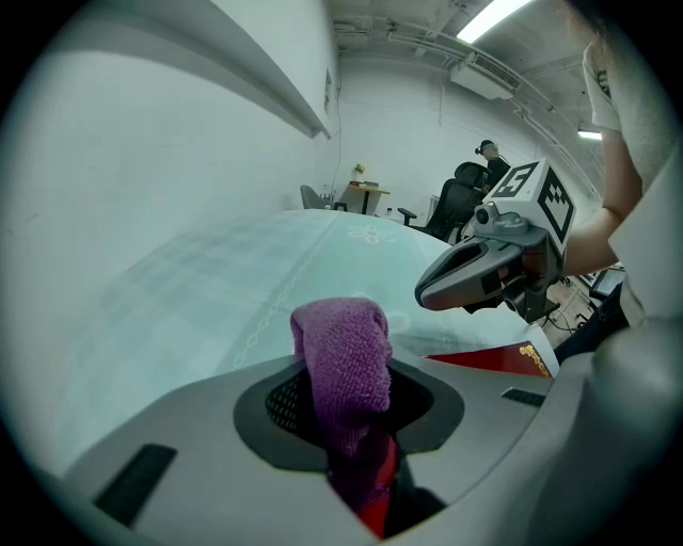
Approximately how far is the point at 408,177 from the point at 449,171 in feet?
2.704

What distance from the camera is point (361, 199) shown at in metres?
2.726

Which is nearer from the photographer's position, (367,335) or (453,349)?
(367,335)

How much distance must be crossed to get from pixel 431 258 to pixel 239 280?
1.451 feet

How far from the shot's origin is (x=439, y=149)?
84.42 inches

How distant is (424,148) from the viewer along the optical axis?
7.128 ft

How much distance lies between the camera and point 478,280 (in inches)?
4.50

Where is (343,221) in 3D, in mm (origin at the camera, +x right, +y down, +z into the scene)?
(5, -182, 566)

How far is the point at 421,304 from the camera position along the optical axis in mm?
151

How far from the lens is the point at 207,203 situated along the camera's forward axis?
51.1 centimetres

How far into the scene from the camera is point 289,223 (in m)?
0.506

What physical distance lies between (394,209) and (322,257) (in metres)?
2.853

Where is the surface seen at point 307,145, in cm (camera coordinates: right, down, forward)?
(-39.6, -148.5, 159.2)

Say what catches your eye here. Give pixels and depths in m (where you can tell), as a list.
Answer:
- book [491, 362]
- cloth [345, 362]: 0.069 m
- person [489, 156]

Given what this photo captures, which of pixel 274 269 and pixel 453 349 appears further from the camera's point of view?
pixel 274 269

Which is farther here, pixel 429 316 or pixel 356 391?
pixel 429 316

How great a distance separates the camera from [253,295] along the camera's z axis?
23.0 centimetres

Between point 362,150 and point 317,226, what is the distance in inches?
103.32
